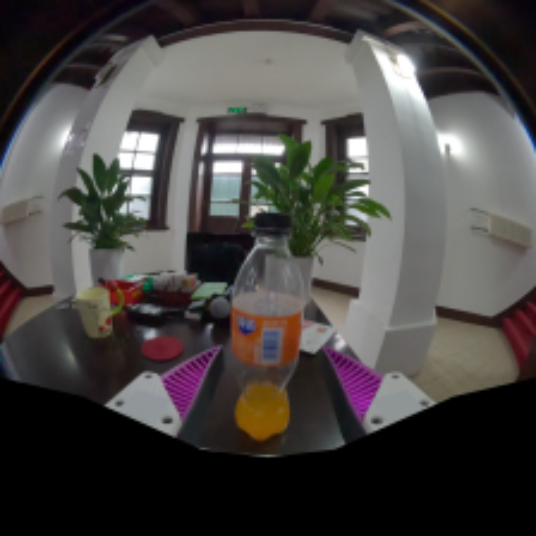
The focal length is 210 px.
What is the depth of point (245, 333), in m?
0.15
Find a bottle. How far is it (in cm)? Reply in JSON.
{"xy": [269, 293], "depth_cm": 15.0}
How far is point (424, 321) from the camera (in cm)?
104.3
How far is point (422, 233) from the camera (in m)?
0.93
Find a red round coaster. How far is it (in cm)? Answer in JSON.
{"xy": [161, 348], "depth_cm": 34.6}
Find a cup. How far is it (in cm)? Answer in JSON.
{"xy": [96, 312], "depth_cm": 31.0}
